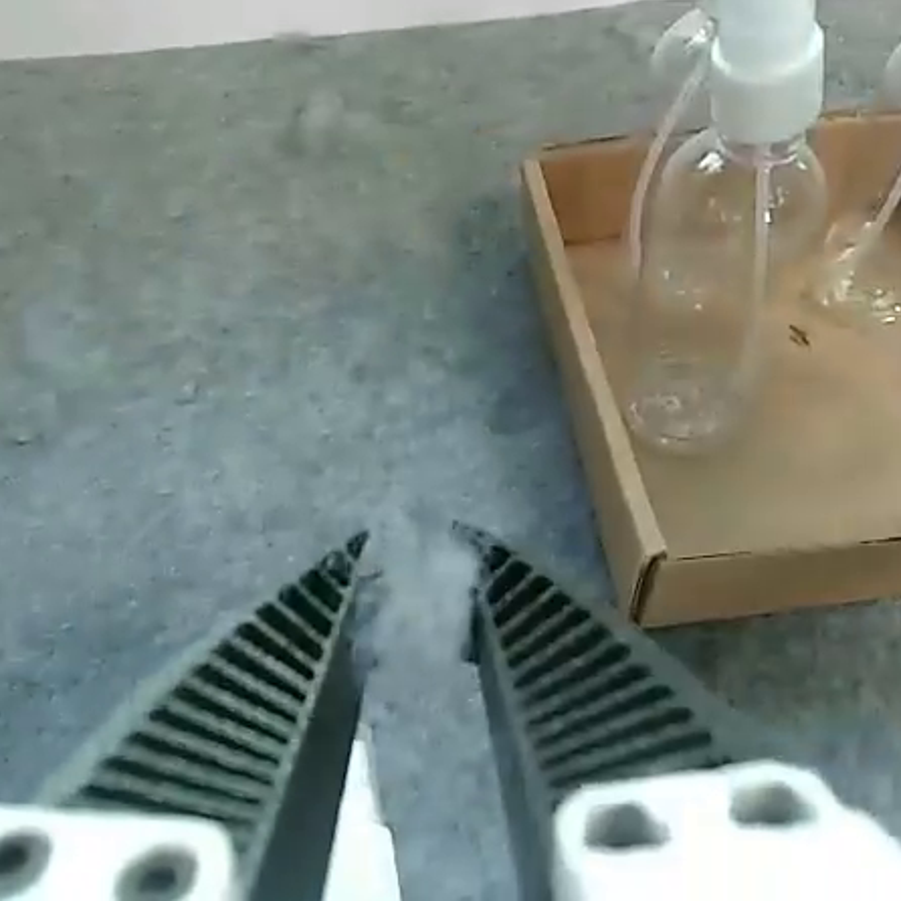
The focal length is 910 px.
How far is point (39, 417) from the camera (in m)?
0.295
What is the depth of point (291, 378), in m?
0.301
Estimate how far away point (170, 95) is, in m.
0.396
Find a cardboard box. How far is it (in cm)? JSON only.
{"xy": [861, 487], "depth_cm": 26.6}
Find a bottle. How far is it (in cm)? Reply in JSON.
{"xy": [740, 198], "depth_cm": 21.4}
